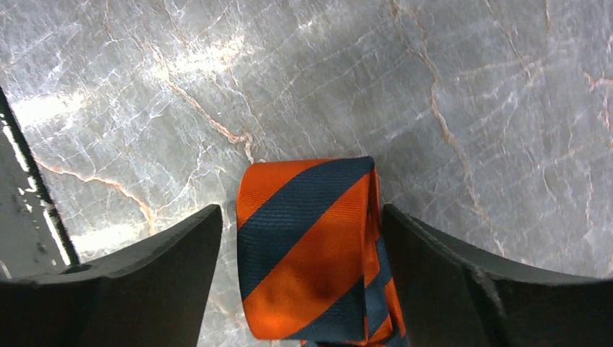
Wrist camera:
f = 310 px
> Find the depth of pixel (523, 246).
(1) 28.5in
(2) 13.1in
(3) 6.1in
(3) 6.1in
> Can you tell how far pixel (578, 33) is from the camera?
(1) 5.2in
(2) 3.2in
(1) 5.2in
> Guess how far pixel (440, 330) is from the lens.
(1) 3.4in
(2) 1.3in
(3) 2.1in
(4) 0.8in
(1) 3.4in
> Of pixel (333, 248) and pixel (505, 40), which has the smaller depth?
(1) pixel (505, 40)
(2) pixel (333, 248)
(2) pixel (333, 248)
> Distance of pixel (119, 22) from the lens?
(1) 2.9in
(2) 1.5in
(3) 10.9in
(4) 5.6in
(4) 5.6in
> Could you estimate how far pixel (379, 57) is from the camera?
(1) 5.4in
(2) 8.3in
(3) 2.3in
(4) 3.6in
(1) 5.4in
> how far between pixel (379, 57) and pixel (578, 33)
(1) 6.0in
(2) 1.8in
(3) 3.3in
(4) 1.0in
(3) 3.3in
